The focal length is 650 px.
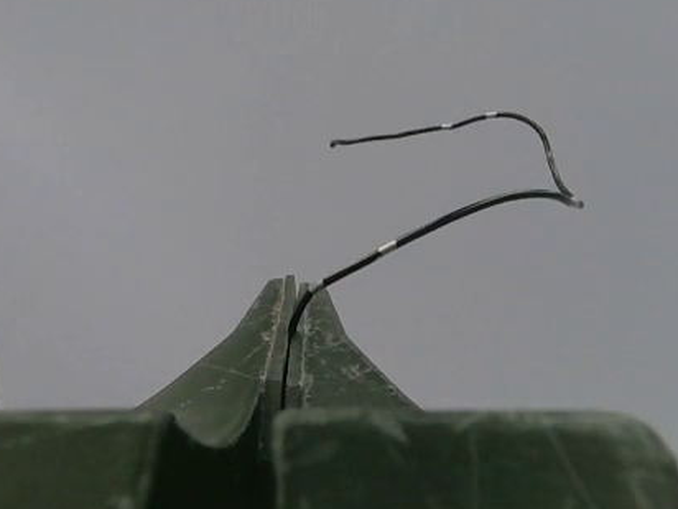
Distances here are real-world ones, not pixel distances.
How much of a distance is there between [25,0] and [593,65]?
0.378 m

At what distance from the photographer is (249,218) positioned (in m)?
0.444

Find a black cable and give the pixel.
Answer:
(448,218)

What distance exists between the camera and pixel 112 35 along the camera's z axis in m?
0.409

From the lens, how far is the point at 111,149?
0.426 metres

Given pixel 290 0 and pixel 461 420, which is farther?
pixel 290 0

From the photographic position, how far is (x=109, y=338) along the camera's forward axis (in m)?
0.456

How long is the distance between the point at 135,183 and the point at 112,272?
65 millimetres

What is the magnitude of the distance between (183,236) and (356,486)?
1.398 feet

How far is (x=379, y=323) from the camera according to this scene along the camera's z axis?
0.473m

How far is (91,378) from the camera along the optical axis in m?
0.461

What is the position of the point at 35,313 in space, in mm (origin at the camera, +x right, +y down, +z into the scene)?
(-213, 41, 446)

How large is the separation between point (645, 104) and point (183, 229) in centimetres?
33.2

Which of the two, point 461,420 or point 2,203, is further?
point 2,203

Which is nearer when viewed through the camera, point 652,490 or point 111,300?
point 652,490

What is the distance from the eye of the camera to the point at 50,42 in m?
0.406

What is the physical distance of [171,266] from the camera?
44.8 centimetres

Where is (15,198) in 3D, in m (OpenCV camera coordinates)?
(-0.219, -0.038, 0.427)
